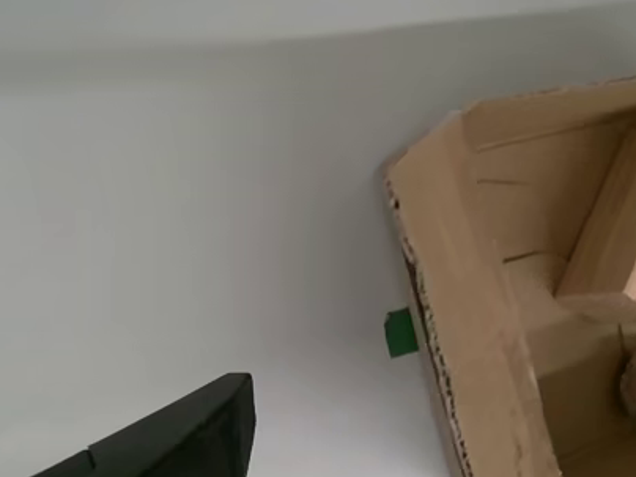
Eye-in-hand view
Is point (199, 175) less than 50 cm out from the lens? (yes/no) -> yes
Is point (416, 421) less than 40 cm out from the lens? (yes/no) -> yes
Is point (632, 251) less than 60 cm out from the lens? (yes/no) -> yes
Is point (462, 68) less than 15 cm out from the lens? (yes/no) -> no
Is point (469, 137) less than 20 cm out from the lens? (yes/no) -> no
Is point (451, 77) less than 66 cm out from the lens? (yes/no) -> yes
